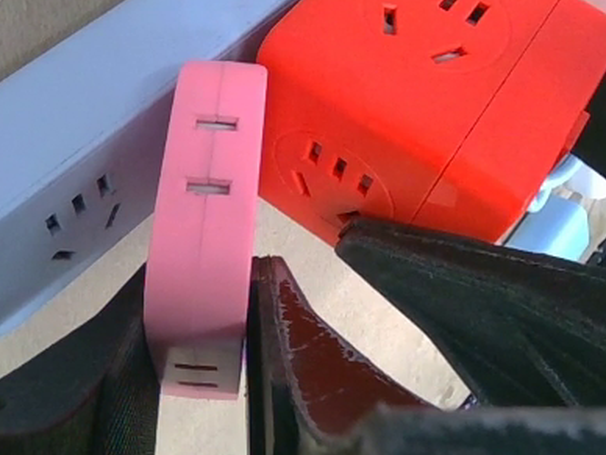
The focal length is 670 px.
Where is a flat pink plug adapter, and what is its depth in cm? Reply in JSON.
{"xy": [208, 213], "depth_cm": 10.7}
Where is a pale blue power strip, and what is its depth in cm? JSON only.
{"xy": [80, 141], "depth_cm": 12.4}
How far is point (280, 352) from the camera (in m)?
0.090
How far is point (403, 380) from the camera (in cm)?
34.8
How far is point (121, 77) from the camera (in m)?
0.132
